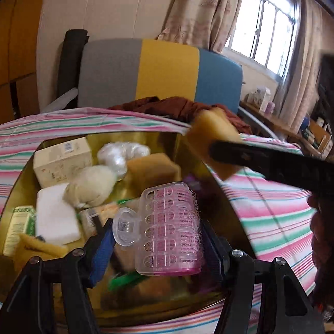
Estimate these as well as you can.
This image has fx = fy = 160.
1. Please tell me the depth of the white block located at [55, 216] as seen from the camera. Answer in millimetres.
152 mm.
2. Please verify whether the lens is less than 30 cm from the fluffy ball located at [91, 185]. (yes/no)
Yes.
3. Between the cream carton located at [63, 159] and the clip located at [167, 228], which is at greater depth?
The cream carton.
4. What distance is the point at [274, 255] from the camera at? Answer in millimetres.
173 mm.
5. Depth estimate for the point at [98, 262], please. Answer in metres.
0.066 m.
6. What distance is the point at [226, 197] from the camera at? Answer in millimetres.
183 mm.
